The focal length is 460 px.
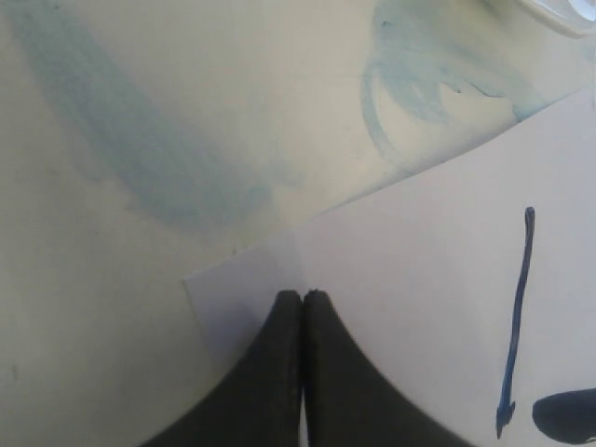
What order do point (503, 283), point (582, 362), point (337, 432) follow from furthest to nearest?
point (582, 362) → point (503, 283) → point (337, 432)

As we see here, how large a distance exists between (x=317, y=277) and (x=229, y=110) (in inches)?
2.07

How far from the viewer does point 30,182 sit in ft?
0.305

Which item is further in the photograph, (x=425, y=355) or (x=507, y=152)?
(x=507, y=152)

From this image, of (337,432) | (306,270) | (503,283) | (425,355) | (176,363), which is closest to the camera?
(337,432)

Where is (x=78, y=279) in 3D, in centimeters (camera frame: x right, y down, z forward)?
(-4.5, 1.6, 9.5)

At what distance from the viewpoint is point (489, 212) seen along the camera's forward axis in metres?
0.186

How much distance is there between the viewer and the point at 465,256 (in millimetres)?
172

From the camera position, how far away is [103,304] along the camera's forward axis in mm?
98

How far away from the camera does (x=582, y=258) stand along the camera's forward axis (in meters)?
0.225

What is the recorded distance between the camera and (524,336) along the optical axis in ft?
0.613

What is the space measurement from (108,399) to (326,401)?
0.168 ft

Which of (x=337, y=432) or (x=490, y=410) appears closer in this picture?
(x=337, y=432)

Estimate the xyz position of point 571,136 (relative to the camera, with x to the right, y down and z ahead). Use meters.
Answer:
(0.142, -0.034, 0.239)

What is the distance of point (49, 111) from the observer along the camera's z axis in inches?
3.82

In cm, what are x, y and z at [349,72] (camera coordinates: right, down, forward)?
(1.8, -4.3, 15.1)

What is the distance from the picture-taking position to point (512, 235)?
19.3cm

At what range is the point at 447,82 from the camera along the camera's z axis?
0.598 feet

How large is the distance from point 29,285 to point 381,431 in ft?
0.233

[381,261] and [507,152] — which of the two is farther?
[507,152]

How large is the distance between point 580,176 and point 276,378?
22.3cm

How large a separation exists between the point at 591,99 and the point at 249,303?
9.57 inches

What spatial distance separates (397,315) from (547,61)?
0.168m
